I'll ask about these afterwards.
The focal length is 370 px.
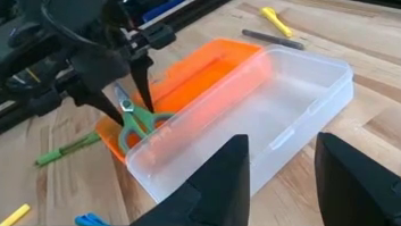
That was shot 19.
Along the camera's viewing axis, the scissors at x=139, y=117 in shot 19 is 0.453 m out.
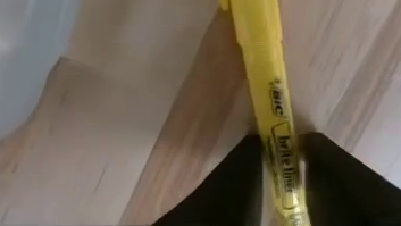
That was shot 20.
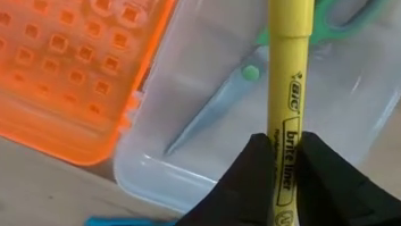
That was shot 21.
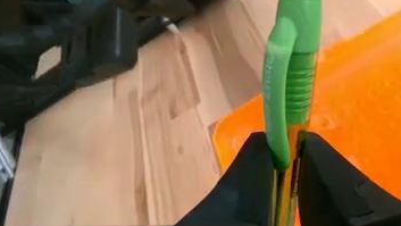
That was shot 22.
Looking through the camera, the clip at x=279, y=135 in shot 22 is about 0.088 m away.
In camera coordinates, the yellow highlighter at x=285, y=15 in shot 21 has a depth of 0.087 m.
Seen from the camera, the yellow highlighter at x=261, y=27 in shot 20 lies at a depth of 0.077 m.
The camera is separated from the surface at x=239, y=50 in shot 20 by 0.084 m.
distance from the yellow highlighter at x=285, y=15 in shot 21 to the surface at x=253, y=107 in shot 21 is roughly 0.156 m
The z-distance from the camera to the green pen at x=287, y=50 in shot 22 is 0.080 m.
